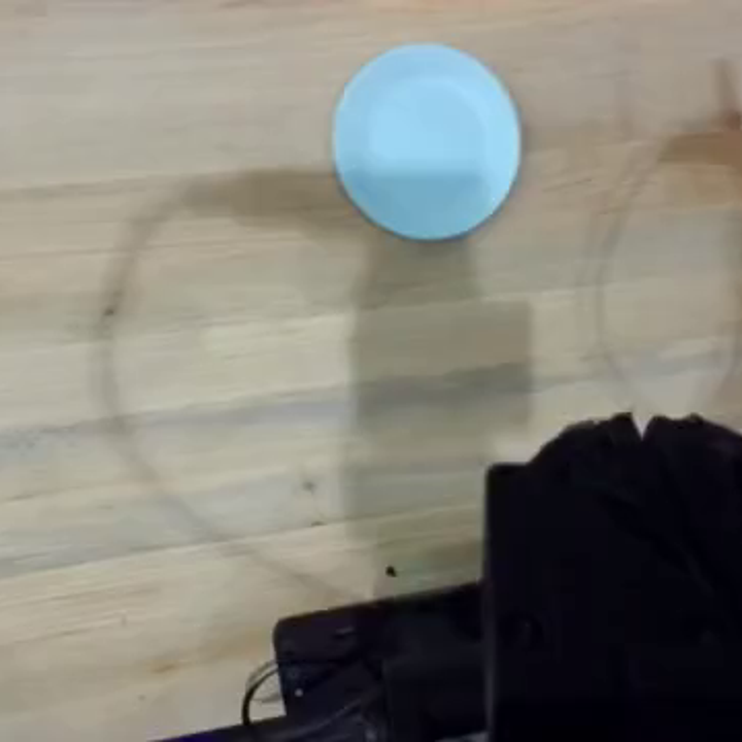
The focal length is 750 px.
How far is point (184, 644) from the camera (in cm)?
49.3
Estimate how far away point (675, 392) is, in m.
0.527
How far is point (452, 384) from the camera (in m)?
0.497
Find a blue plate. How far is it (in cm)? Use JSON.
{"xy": [425, 141], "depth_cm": 46.4}
